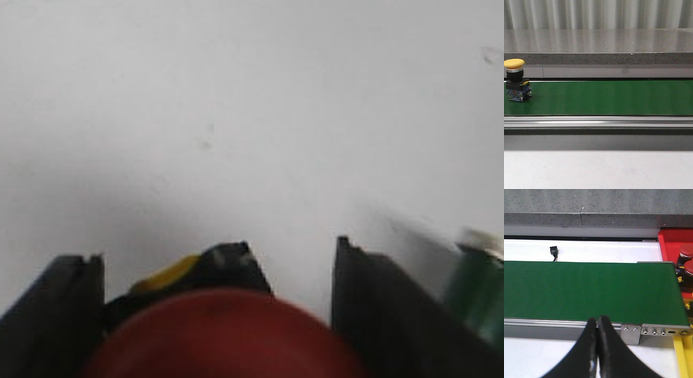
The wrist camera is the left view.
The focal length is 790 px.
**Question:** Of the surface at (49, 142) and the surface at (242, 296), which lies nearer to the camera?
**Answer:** surface at (242, 296)

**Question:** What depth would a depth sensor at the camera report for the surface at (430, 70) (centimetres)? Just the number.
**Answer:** 28.0

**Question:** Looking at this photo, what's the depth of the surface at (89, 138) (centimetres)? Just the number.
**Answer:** 25.7

